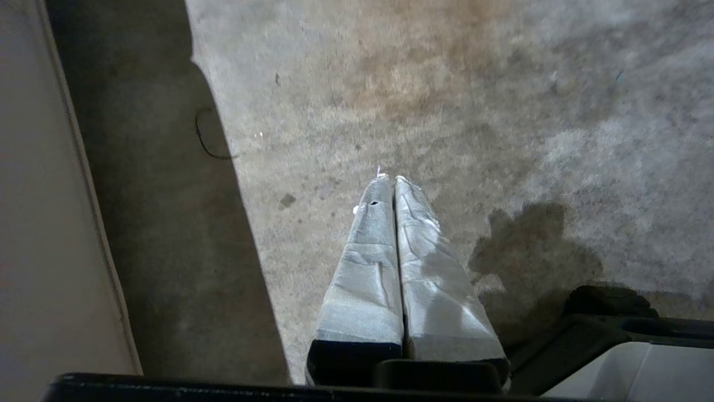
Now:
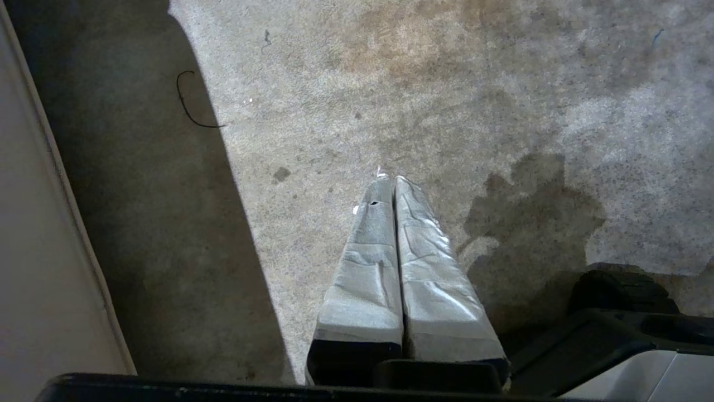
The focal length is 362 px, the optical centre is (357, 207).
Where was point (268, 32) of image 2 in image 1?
[278, 75]
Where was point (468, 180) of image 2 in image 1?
[460, 203]
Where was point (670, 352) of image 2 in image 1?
[644, 343]
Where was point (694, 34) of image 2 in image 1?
[649, 75]
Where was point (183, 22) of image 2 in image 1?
[203, 67]
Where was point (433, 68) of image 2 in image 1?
[424, 105]
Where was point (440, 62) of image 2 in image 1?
[430, 100]
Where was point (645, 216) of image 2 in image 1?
[625, 236]
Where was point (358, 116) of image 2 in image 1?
[358, 147]
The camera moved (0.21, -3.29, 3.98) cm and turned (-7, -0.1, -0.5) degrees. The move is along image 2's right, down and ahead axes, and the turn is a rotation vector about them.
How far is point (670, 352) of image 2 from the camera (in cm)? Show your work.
Same point in image 1: (644, 343)
Lens distortion: small
Without the rotation = (644, 343) rotated by (7, 0.1, 0.5) degrees = (633, 297)
Shift in y = 297 − 352 = -55 px
Pixels from centre = 297 − 207 = 90 px
Depth = (focal length × move down − pixels from centre × move ahead) / shift = (362 × (-3.29) − 90 × 3.98) / (-55) = (-1190.98 − 358.2) / (-55) = -1549.18 / (-55) = 28.2 cm
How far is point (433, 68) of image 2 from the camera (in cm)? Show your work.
Same point in image 1: (424, 105)
Lens distortion: small
Without the rotation = (424, 105) rotated by (7, 0.1, 0.5) degrees = (429, 56)
Shift in y = 56 − 68 = -12 px
Pixels from centre = 56 − 207 = -151 px
Depth = (focal length × move down − pixels from centre × move ahead) / shift = (362 × (-3.29) − (-151) × 3.98) / (-12) = (-1190.98 − (-600.98)) / (-12) = -590 / (-12) = 49.2 cm
